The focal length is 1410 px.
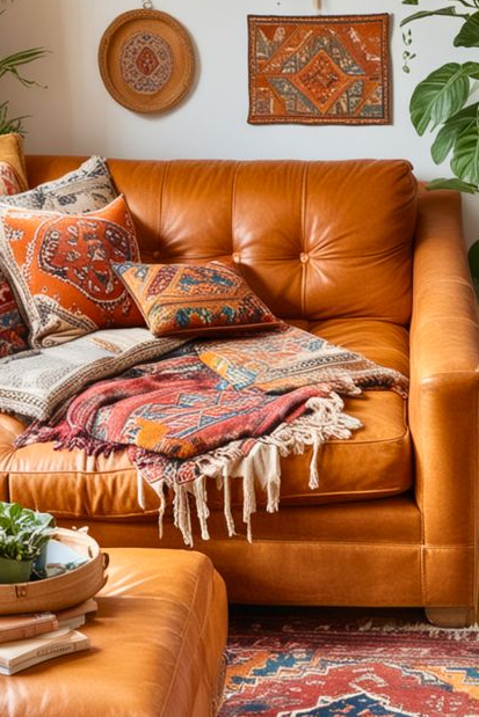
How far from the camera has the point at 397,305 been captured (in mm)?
3843

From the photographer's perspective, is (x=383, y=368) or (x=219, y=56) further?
(x=219, y=56)

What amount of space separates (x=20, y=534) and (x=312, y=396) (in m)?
1.07

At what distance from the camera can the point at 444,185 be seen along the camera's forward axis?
12.5 ft

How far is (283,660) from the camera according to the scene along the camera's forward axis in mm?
3066

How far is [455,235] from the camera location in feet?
12.7

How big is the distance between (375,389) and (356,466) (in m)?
0.32

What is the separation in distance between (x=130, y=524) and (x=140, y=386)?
351 millimetres

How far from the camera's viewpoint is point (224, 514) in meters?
3.09

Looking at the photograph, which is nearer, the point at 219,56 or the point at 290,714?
the point at 290,714

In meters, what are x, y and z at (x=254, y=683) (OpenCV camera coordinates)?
(0.03, 0.68, 2.97)

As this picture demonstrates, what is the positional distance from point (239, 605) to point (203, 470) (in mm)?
501

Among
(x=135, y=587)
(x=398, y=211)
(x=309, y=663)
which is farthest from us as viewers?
(x=398, y=211)

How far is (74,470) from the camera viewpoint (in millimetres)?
3070

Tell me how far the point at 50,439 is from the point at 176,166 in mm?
1161

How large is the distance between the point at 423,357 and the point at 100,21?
180 centimetres

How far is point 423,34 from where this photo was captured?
13.5 ft

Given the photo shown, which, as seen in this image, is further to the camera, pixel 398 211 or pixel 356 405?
pixel 398 211

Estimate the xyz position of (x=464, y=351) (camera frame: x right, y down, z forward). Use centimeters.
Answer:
(49, -2, 305)

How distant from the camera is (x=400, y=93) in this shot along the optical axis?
13.7 feet

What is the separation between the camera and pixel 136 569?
2.56m

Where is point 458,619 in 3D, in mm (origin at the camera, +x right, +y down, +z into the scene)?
(490, 584, 3177)

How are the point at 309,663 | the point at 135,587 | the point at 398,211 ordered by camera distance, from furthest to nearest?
the point at 398,211 > the point at 309,663 > the point at 135,587
